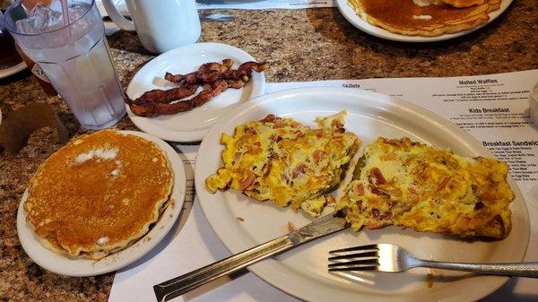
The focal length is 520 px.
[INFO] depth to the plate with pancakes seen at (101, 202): 493 mm
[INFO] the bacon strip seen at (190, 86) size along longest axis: 170 mm
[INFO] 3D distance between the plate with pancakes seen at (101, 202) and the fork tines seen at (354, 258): 243 mm
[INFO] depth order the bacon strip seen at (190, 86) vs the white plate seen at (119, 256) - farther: the bacon strip
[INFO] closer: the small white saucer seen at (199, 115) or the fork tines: the fork tines
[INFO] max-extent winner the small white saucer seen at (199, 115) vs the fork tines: the small white saucer
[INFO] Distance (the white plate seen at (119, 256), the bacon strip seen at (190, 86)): 237 mm
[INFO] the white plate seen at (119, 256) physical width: 151 mm
